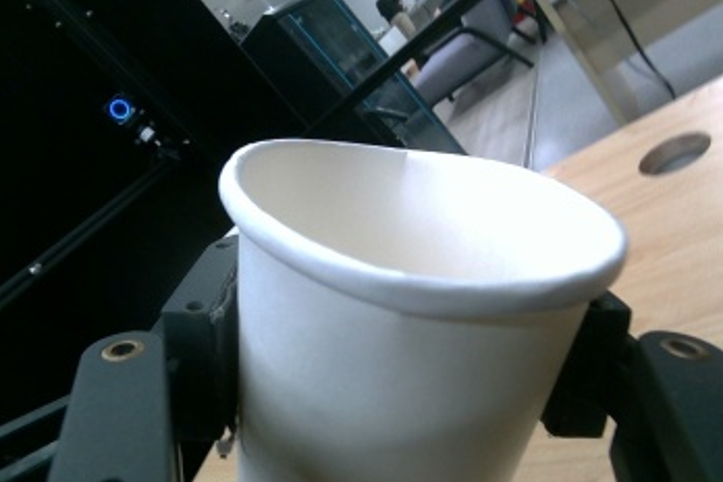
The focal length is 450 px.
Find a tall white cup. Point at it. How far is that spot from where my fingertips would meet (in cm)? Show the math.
Where the fingertips would meet: at (372, 267), depth: about 11.2 cm
Tall white cup: at (429, 260), depth: about 10.8 cm
Forward = object depth - fingertip depth = 10.8 - 11.2 = -0.4 cm
Right of the fingertips: about 1.3 cm
Down from the fingertips: about -0.2 cm
Distance = sqrt(forward^2 + right^2 + down^2) = sqrt((-0.4)^2 + 1.3^2 + (-0.2)^2) = 1.4 cm
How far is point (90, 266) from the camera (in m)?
1.214
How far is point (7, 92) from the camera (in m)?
1.215
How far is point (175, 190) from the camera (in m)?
1.429
